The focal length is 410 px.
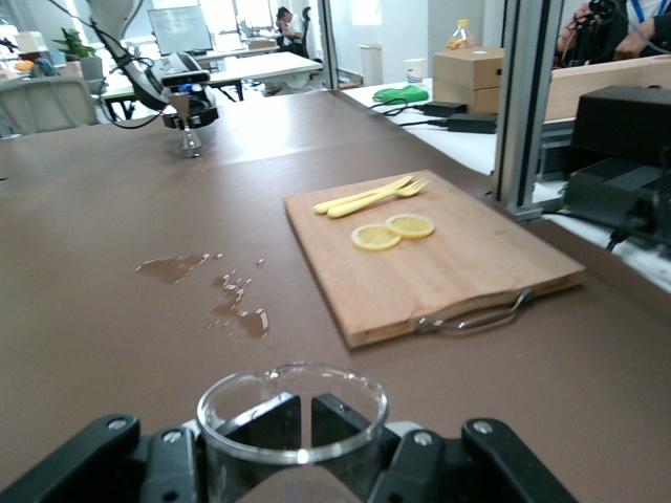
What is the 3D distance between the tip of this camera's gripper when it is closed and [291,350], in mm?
195

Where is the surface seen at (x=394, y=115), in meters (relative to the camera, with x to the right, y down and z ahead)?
(0.154, -0.375, 1.105)

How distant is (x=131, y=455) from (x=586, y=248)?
1.559ft

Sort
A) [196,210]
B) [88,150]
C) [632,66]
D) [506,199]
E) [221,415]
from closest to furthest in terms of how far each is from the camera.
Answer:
[221,415] → [506,199] → [196,210] → [632,66] → [88,150]

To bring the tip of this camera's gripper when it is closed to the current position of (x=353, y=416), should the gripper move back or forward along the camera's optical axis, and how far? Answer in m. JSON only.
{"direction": "back", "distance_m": 0.042}

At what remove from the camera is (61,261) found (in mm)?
548

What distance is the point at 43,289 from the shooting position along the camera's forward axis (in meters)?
0.486

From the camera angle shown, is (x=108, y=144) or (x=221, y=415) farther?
(x=108, y=144)

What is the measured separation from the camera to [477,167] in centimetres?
70.0

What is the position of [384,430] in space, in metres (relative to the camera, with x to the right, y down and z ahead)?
(0.013, 0.052, 0.118)

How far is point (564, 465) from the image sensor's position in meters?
0.244

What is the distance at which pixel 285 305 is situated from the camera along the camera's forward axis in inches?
16.22

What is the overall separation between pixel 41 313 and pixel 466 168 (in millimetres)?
636

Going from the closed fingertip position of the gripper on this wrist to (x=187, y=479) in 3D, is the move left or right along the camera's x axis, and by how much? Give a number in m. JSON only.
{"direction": "left", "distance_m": 0.023}

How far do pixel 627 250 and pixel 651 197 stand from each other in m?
0.060

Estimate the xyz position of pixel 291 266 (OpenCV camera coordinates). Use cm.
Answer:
(-5.4, 1.6, 47.5)

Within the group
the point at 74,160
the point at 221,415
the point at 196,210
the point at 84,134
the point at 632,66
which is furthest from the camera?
the point at 84,134

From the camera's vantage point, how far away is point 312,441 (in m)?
0.131

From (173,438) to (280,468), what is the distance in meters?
0.033

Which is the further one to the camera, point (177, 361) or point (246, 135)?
point (246, 135)

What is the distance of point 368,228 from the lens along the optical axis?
19.15 inches

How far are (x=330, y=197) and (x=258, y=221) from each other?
11.1 centimetres

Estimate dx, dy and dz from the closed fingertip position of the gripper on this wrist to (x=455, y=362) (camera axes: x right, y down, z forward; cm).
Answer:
(10.4, 2.7, 16.0)

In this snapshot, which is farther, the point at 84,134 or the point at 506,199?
the point at 84,134

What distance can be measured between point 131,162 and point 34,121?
67.00 inches

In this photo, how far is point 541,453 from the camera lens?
25.2 centimetres

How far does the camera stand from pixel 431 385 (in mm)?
307
